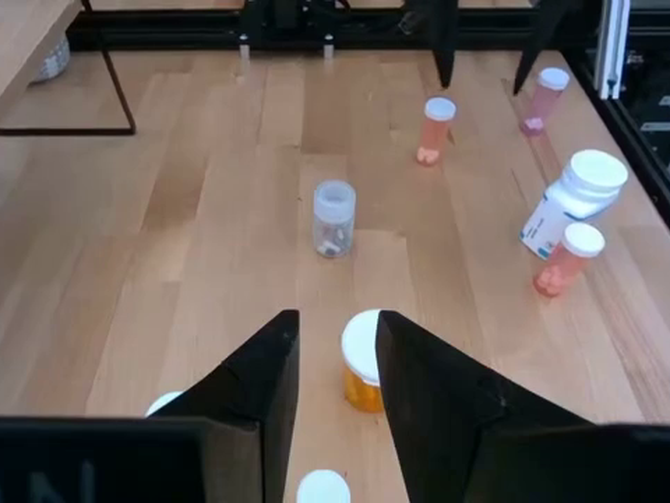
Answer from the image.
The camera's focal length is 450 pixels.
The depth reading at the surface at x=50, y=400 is 29.7 centimeters.
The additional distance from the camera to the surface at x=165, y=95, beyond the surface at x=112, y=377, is 21.8 centimeters.
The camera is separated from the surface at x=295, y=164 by 46.0 centimeters.
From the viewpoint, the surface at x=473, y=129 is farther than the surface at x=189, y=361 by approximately 18.3 centimeters.
